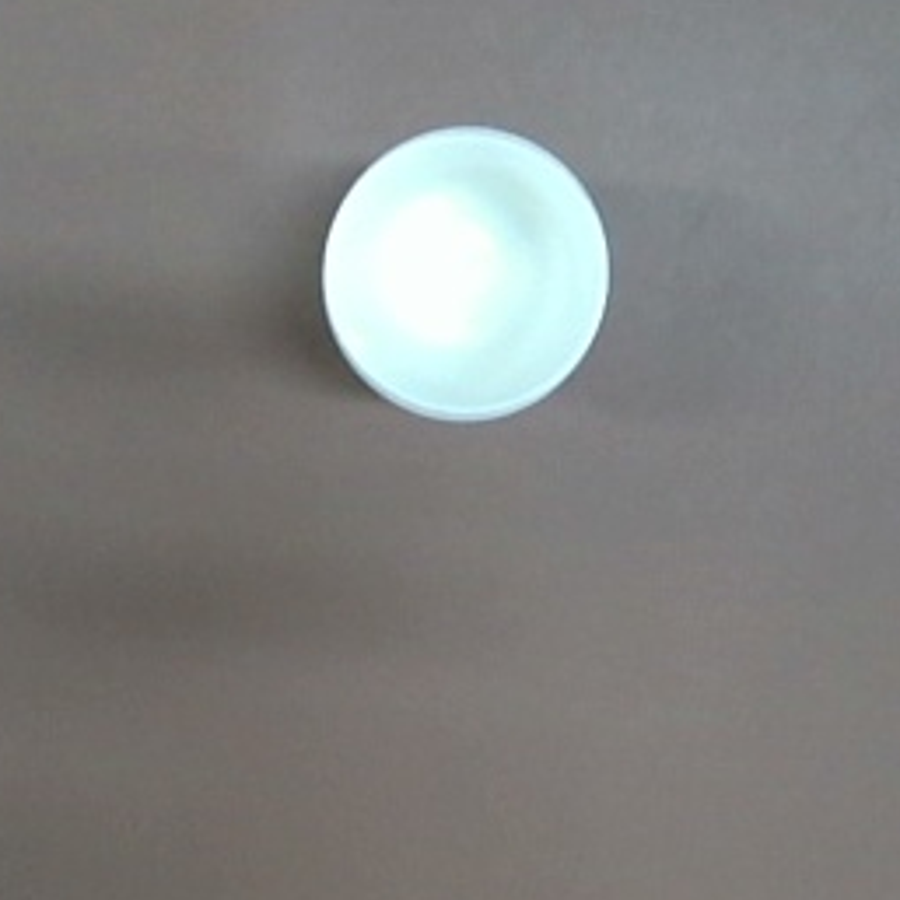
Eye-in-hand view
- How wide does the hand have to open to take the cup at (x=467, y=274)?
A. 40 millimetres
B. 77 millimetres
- B.
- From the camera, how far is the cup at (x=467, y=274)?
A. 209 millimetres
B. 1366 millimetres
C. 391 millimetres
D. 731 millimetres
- C.
